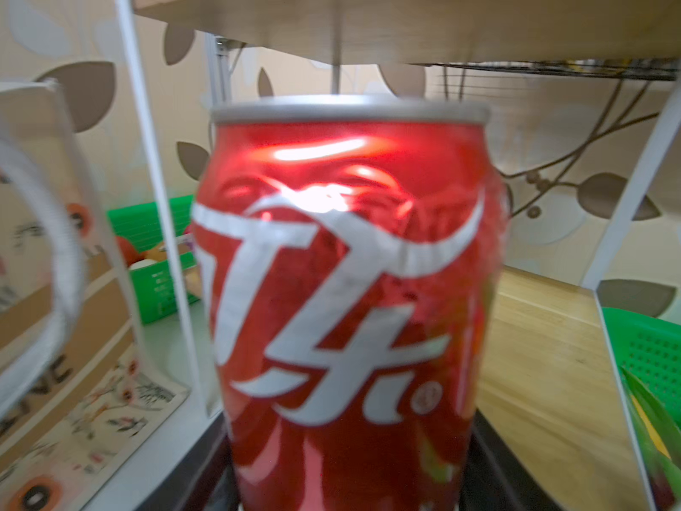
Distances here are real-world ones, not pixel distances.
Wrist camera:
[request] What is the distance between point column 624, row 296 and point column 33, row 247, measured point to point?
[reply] Approximately 61.7 cm
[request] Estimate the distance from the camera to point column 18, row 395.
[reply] Approximately 15.6 cm
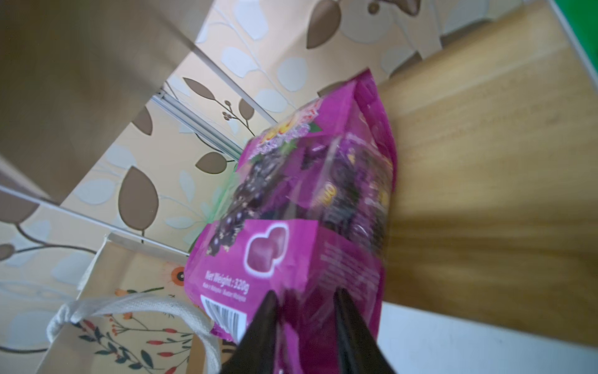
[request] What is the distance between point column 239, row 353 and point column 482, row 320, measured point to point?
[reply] Approximately 9.8 cm
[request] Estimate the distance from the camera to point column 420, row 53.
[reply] Approximately 35.4 cm
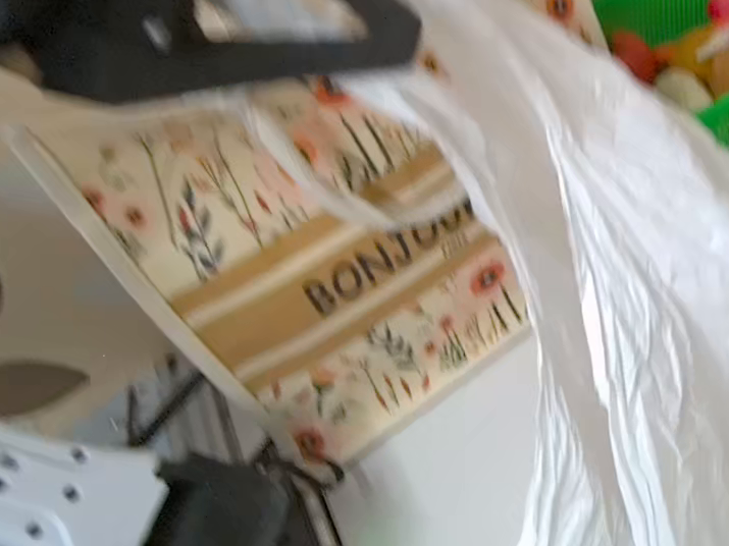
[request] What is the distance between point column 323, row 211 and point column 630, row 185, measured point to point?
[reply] Approximately 29.5 cm
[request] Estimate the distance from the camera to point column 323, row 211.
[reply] Approximately 50.4 cm
